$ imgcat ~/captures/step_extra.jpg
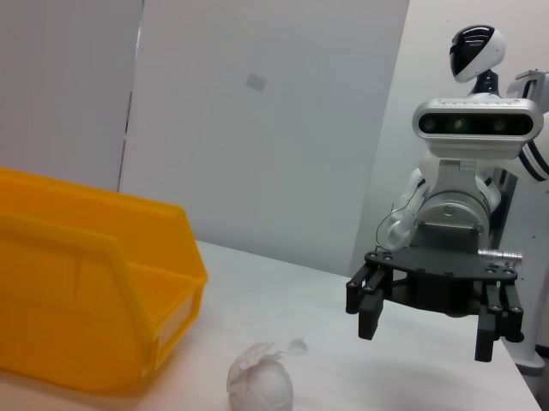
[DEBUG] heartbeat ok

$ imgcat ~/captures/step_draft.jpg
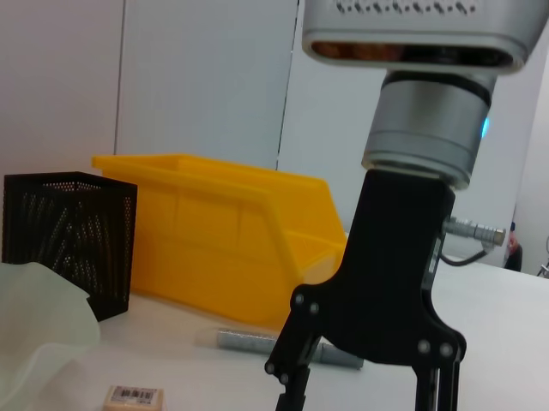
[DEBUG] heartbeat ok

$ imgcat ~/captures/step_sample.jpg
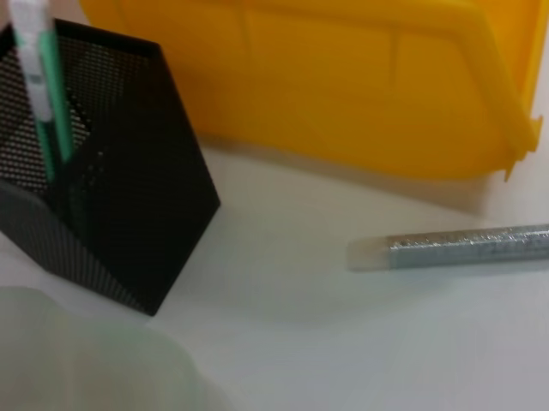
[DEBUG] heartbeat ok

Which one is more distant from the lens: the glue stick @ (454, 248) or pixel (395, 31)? The glue stick @ (454, 248).
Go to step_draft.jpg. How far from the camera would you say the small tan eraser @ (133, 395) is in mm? About 306 millimetres.
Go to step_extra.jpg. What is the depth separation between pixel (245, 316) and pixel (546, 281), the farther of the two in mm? About 1291 millimetres.
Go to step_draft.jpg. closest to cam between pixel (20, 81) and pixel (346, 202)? Pixel (20, 81).
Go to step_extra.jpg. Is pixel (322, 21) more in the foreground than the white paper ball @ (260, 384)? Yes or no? No.
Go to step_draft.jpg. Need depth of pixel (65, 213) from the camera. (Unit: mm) About 378 millimetres.
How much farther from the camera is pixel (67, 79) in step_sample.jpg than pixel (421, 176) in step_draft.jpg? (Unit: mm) 31 millimetres.
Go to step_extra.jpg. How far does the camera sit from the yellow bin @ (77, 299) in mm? About 356 millimetres.
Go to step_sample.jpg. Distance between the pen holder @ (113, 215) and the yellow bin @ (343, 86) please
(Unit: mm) About 111 millimetres.
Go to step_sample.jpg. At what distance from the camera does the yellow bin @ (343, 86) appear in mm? About 228 millimetres.
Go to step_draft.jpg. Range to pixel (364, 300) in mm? About 210 millimetres.
